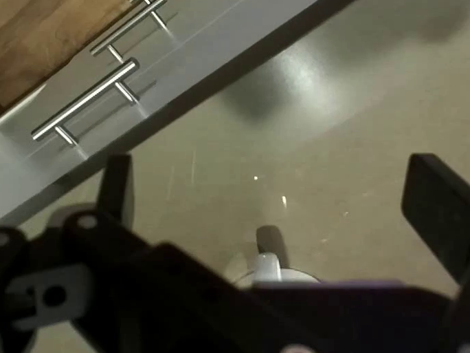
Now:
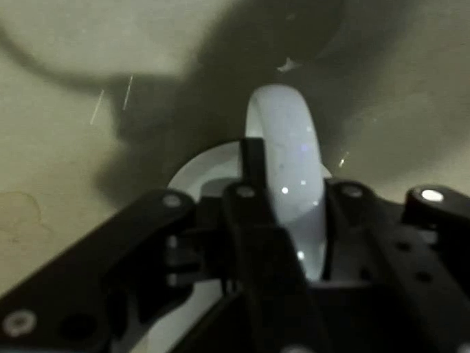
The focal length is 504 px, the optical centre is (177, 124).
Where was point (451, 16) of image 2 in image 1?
[345, 204]
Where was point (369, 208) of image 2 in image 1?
on the gripper
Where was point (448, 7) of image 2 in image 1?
[342, 200]
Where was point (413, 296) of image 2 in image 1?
on the gripper
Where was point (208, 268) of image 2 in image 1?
out of view
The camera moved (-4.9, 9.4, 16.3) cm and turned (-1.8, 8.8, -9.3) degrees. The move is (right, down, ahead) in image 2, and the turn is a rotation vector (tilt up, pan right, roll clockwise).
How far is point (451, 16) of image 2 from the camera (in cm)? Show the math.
Match in image 1: (345, 204)
Lens distortion: small
With the camera's turn undone = (345, 204) rotated by (1.8, -8.8, 9.3) degrees = (249, 204)
Shift in x = 249 - 451 = -202 px
Pixels from centre = 249 - 177 = 72 px
Depth = (focal length * move right - pixels from centre * move ahead) / shift = (504 * (-4.9) - 72 * 16.3) / (-202) = (-2469.6 - 1173.6) / (-202) = -3643.2 / (-202) = 18.0 cm
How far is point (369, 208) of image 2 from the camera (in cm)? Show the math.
Match in image 1: it moves with the camera, so can't triangulate
Depth ~ 11.8 cm
